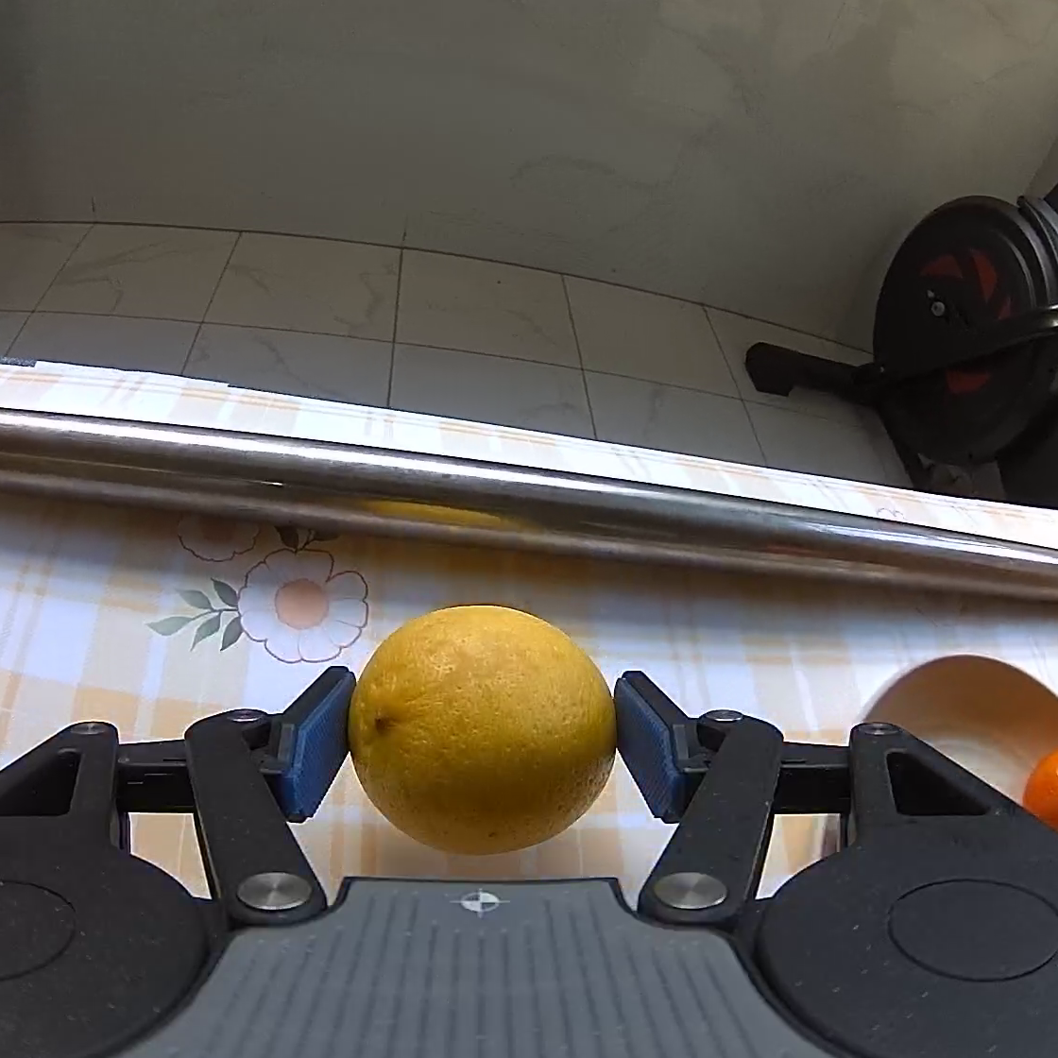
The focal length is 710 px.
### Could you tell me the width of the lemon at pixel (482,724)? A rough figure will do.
Around 5 cm

